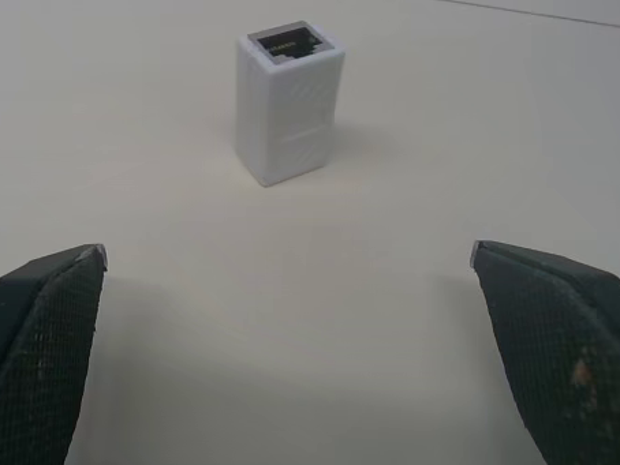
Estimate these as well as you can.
**How wide is the white coupler, so I know how far to open the claw?**
Approx. 2.3 cm

**Sanity check: how long is the white coupler really?**
Approx. 3.6 cm

